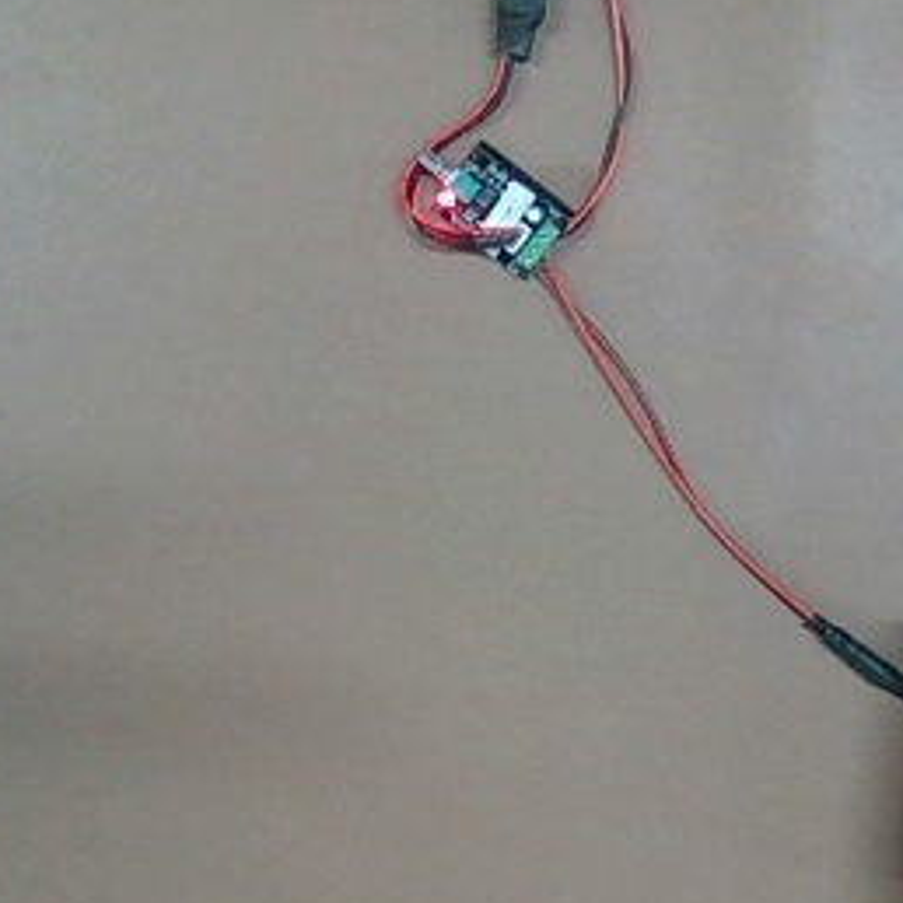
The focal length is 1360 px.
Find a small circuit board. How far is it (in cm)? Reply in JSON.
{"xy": [495, 197], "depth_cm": 54.9}
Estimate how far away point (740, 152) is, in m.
0.560
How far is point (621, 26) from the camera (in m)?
0.552
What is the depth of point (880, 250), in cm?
56.7
